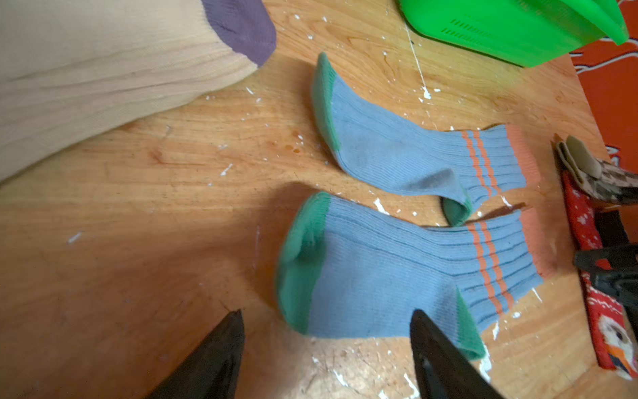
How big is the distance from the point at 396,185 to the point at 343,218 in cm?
5.5

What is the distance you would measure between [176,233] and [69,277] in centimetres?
3.8

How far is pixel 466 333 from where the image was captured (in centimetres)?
15.3

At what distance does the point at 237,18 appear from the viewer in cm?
13.3

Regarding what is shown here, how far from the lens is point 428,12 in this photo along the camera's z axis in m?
0.217

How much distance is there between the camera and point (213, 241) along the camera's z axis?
11.7 centimetres

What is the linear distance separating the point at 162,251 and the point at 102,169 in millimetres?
44

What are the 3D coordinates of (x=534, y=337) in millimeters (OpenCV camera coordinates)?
(200, 120, 209)

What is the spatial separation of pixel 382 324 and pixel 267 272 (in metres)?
0.075

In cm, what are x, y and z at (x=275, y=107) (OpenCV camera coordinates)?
(-2.9, -5.7, 14.9)

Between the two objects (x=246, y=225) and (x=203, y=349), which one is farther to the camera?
(x=246, y=225)

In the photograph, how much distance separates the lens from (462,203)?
18.5 cm

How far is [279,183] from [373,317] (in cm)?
9.2

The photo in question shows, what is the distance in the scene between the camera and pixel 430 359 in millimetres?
78

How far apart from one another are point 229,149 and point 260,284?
0.072 metres

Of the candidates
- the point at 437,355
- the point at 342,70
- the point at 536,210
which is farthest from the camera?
the point at 536,210

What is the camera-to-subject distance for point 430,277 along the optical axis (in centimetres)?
16.0

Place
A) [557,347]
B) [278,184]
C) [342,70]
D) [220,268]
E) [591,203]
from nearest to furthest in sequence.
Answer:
[220,268], [278,184], [342,70], [557,347], [591,203]

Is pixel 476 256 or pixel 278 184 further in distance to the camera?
pixel 476 256

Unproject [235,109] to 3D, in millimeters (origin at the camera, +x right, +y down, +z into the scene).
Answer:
(-50, -51, 137)

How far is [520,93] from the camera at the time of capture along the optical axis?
1.084 ft

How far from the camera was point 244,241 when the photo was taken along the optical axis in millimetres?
123

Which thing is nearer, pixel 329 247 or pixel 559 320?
pixel 329 247
